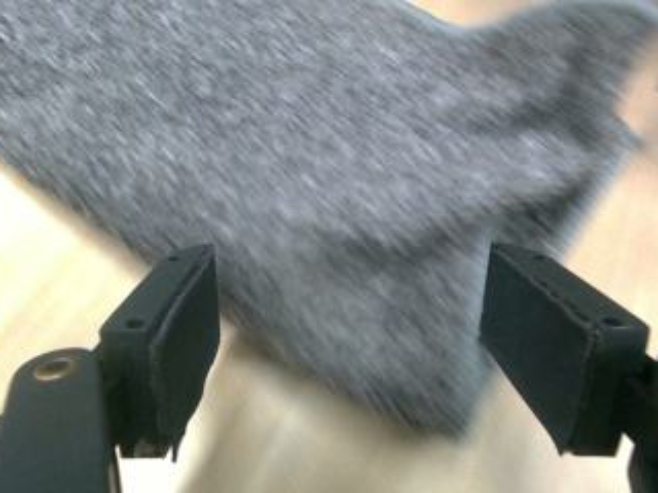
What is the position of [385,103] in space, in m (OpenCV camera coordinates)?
(0.020, -0.051, 0.161)

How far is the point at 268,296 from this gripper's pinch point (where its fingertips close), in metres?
0.021

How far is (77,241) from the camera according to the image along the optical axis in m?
0.130

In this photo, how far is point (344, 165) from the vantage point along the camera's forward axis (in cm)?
13.9

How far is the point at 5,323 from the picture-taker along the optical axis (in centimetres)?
11.7

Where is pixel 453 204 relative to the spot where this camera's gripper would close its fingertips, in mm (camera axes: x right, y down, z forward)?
(31, -20, 16)

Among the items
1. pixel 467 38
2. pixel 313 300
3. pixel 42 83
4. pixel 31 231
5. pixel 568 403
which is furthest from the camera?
pixel 467 38

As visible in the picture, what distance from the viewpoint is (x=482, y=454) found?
0.115m

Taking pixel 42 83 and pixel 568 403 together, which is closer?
pixel 568 403

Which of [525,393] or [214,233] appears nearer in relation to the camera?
[525,393]

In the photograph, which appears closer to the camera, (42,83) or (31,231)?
(31,231)

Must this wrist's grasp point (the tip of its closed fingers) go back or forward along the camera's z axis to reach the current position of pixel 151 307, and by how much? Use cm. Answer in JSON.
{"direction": "back", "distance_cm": 4.3}

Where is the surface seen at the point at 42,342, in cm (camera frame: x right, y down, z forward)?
(-7.7, 2.6, 11.6)

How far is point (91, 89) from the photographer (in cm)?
15.3

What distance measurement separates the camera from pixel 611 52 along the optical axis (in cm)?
17.9

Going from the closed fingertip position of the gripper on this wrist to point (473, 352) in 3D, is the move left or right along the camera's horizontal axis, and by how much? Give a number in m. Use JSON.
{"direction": "right", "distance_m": 0.030}

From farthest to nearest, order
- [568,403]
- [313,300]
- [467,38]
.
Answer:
1. [467,38]
2. [313,300]
3. [568,403]

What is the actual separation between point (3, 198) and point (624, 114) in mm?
224

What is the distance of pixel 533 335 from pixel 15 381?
0.083 m

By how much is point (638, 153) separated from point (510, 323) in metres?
0.121

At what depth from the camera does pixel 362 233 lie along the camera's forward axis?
119 millimetres

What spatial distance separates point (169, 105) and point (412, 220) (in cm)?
9.3

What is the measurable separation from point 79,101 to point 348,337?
12.4 centimetres

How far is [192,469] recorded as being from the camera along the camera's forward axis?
0.106m

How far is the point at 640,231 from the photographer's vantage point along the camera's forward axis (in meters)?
0.152

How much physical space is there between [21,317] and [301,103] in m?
0.110

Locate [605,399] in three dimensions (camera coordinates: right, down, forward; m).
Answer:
(0.042, 0.023, 0.069)
